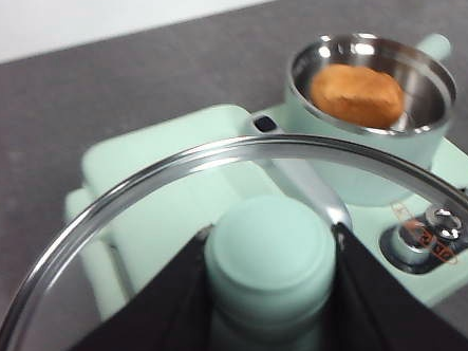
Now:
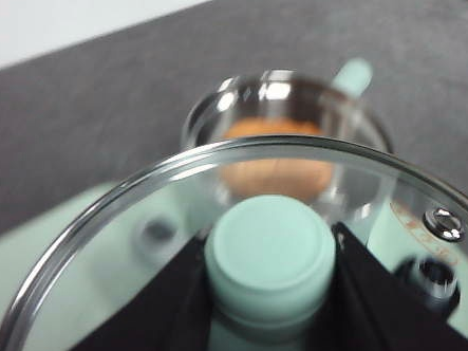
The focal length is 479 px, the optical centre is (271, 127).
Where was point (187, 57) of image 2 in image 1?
[292, 32]
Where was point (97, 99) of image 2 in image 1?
[218, 57]
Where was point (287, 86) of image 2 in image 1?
[372, 46]
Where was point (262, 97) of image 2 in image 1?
[352, 50]
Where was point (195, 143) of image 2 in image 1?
[297, 74]
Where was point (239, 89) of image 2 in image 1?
[334, 41]
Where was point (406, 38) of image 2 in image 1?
out of view
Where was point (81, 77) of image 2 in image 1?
[207, 40]
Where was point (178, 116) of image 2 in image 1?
[280, 76]
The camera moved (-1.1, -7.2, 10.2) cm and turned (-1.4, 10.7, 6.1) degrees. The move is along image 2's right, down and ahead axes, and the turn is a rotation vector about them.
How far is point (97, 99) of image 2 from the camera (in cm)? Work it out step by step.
Same point in image 1: (218, 57)
Lens distortion: small
Without the rotation = (218, 57) rotated by (1.4, -10.7, -6.1) degrees = (116, 53)
Shift in y = 53 - 99 = -46 px
Pixels from centre = 53 - 127 = -74 px
Depth = (focal length × move down - pixels from centre × move ahead) / shift = (479 × (-7.2) - (-74) × 10.2) / (-46) = (-3448.8 - (-754.8)) / (-46) = -2694 / (-46) = 58.6 cm
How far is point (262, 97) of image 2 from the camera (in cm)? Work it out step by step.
Same point in image 1: (352, 50)
Lens distortion: small
Without the rotation = (352, 50) rotated by (1.4, -10.7, -6.1) degrees = (253, 36)
Shift in y = 36 - 97 = -61 px
Pixels from centre = 36 - 127 = -91 px
Depth = (focal length × move down - pixels from centre × move ahead) / shift = (479 × (-7.2) - (-91) × 10.2) / (-61) = (-3448.8 - (-928.2)) / (-61) = -2520.6 / (-61) = 41.3 cm
